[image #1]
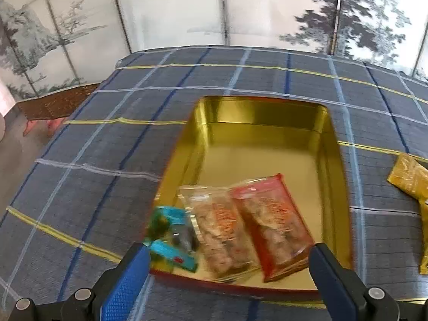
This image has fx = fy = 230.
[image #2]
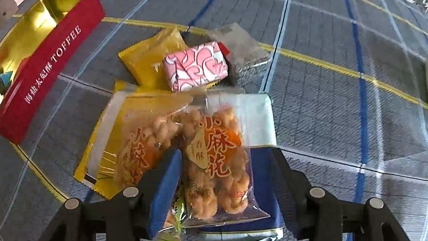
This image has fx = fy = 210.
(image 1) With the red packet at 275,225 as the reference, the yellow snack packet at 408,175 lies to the right in the picture.
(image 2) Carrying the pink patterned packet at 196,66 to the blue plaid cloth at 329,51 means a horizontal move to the right in the frame.
